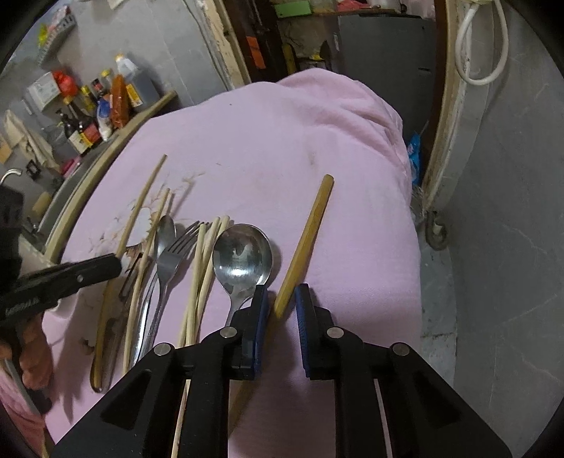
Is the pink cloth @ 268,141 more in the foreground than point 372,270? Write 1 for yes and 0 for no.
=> 0
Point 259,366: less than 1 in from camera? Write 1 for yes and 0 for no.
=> 0
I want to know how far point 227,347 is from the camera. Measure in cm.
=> The depth is 7.2 cm.
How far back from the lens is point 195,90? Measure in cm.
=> Estimated at 57.9 cm.
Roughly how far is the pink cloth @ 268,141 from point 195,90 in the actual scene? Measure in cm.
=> Roughly 61.0 cm in a straight line.
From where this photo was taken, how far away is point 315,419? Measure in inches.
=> I'd say 3.2 in.
